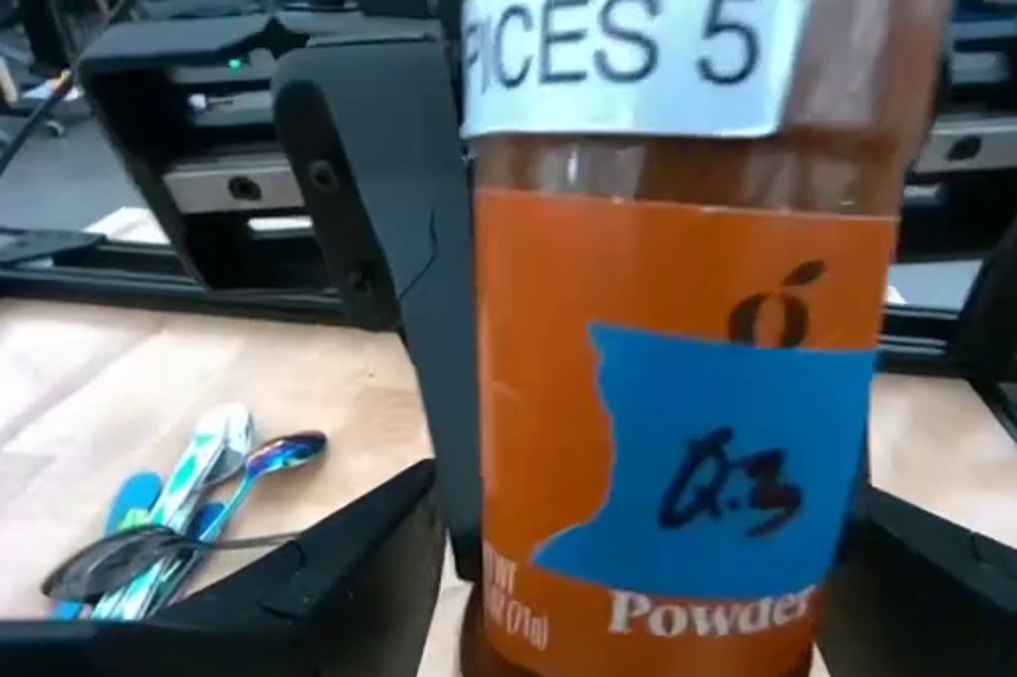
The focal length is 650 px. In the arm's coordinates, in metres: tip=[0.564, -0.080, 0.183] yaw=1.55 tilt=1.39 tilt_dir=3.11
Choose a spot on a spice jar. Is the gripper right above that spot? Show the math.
Spice jar: pixel (676, 398)
Spot straight below the gripper: below the picture
Error right in the picture ≈ -0.001 m
Error up in the picture ≈ -0.036 m (as if seen from straight overhead; perspective puts the point's pixel above the landing spot)
Picture right, in the arm's axes = (cos(yaw), sin(yaw)) = (cos(1.55), sin(1.55)) = (0.021, 1.000)
Picture up, in the arm's axes = (-sin(yaw), cos(yaw)) = (-1.000, 0.021)
Move = error right × picture right + error up × picture up = -0.001 × (0.021, 1.000) + (-0.036) × (-1.000, 0.021) = (0.036, -0.002) m
New position = tip + move = (0.564, -0.080) + (0.036, -0.002) = (0.600, -0.082) m
Length of the move = √(0.036² + (-0.002)²) = 0.036 m
Lined up (within 0.02 m)? 0.036 ≥ 0.02, so no
